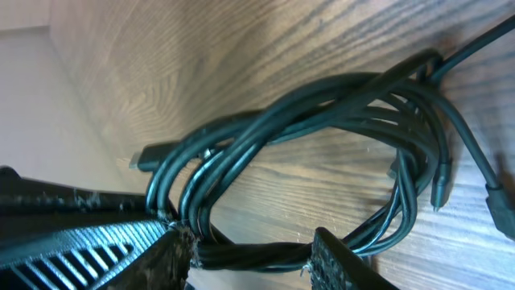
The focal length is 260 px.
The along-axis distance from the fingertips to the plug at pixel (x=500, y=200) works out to four centimetres.
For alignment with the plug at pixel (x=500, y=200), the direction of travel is right.
